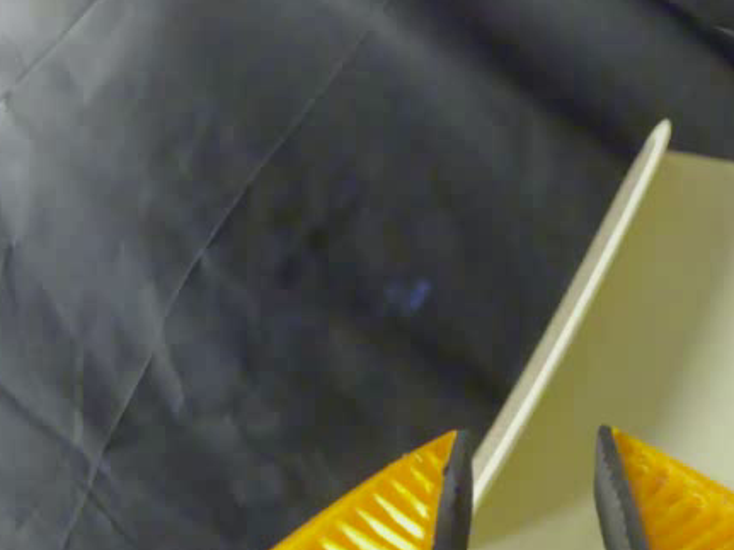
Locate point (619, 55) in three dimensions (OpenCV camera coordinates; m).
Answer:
(0.274, -0.287, 0.538)

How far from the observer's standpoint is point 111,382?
61.4cm

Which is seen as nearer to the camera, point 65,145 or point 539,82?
point 539,82

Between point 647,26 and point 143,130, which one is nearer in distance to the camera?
point 647,26

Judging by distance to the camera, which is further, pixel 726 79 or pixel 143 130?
pixel 143 130

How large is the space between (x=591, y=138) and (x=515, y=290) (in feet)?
0.673

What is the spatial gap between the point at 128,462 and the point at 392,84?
0.593 metres

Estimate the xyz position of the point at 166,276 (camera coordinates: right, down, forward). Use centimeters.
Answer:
(-23.0, 0.7, 60.7)

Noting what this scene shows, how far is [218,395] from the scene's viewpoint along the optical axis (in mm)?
588

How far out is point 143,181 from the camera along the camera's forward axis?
2.027ft

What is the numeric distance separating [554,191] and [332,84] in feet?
0.912

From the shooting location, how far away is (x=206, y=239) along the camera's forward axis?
0.600 m

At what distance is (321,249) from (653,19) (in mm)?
485

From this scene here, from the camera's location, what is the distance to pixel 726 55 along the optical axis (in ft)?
1.685

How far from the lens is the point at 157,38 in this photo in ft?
2.061

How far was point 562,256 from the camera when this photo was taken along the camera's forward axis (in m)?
0.536

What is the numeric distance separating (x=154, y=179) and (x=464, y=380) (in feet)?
1.401

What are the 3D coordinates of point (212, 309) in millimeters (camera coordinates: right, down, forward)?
(-171, 44, 595)

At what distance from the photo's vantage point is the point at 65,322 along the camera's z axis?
0.629 meters

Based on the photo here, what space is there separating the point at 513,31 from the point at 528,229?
265 mm

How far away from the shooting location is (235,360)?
0.587 meters
